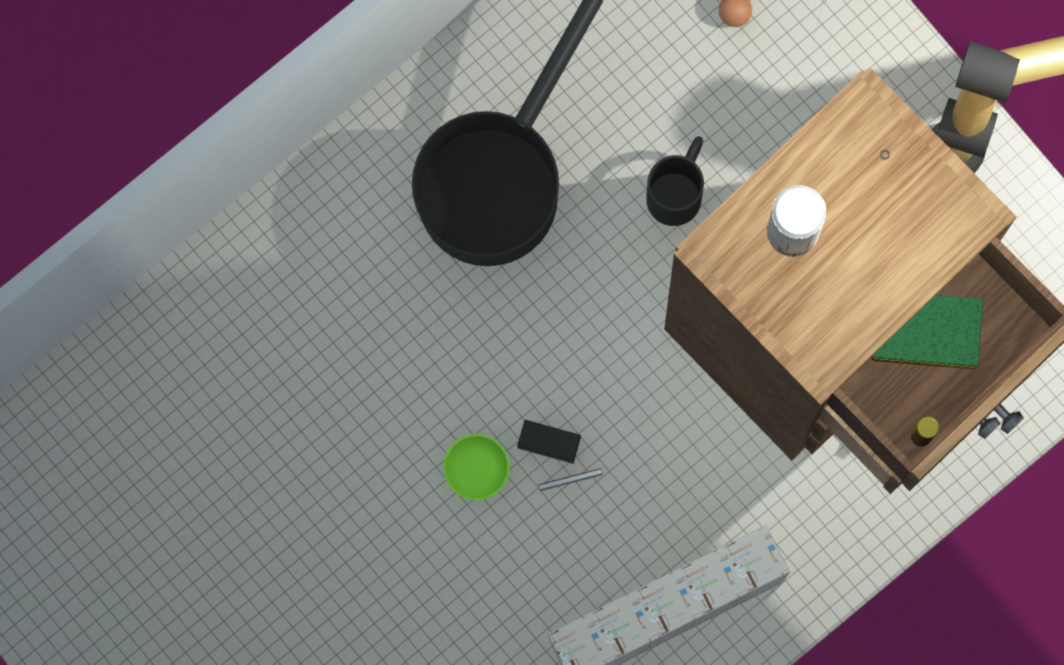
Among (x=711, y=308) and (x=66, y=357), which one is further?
(x=66, y=357)

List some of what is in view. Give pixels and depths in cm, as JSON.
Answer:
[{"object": "mug", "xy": [676, 187], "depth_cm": 464.0}, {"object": "block", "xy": [549, 441], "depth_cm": 457.4}]

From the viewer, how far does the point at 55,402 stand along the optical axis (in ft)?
15.17

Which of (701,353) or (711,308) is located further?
(701,353)

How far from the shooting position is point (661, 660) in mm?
4574

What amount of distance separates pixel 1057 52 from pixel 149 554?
3.922 feet

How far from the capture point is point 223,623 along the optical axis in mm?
4587

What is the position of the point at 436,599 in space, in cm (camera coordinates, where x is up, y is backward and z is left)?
(-31.0, -458.7, 11.0)

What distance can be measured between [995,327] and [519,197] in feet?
2.35

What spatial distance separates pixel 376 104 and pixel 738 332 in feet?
2.45

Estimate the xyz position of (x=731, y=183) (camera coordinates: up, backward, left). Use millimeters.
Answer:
(175, -4643, -234)

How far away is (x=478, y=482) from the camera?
15.089 feet

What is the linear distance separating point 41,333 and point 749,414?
820 mm

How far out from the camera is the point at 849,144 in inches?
158.94

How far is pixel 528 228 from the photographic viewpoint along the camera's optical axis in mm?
4636

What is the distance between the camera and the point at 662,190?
4.64 meters

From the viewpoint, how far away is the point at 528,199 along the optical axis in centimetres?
464.1
